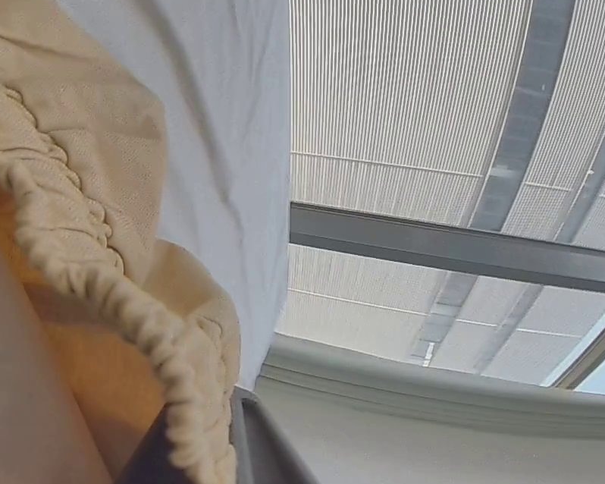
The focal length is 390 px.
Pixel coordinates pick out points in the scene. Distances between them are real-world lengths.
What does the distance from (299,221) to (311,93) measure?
1.684ft

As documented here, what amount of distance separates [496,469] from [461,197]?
5.245 ft

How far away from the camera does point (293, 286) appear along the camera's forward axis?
1.805m

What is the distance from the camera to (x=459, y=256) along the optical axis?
1498mm

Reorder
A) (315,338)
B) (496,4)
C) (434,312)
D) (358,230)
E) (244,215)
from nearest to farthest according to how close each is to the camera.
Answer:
(244,215) → (496,4) → (358,230) → (434,312) → (315,338)

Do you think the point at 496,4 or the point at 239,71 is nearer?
the point at 239,71

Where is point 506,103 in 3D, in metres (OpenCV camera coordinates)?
(0.669, -0.416, 1.183)

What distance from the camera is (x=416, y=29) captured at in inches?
42.11

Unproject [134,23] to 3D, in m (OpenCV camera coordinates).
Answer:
(-0.149, -0.203, 0.305)

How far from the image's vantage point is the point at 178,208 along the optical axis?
0.485 m

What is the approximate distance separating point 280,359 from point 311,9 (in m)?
1.587

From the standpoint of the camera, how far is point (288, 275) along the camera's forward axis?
5.548ft

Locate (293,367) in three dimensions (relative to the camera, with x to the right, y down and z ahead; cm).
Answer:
(-3.0, 63.8, 200.4)

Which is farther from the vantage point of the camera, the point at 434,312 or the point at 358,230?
the point at 434,312

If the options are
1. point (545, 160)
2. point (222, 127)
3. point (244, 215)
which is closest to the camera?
point (222, 127)

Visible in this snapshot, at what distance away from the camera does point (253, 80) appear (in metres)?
0.716

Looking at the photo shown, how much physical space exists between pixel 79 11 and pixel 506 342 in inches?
82.80

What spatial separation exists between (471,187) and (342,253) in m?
0.550

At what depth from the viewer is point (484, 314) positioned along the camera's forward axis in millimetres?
1741

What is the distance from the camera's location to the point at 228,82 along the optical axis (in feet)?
1.912

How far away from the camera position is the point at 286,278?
165.6cm

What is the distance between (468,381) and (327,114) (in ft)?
4.824
